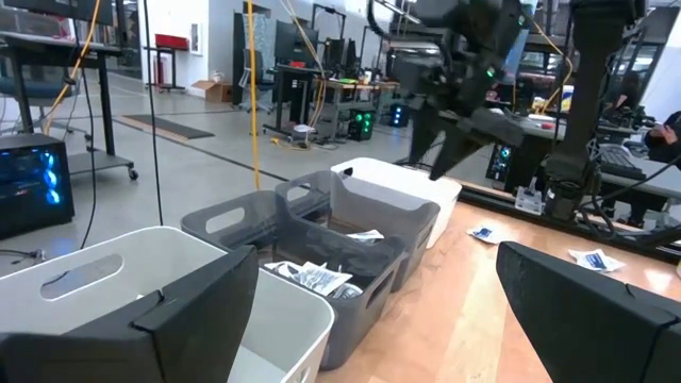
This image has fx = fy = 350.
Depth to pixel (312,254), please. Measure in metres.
0.410 metres
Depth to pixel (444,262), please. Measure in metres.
0.478 metres
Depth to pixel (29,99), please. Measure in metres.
2.031 metres
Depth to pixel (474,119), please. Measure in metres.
0.342 metres
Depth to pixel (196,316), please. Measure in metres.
0.072 metres
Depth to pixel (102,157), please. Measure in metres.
2.232 metres
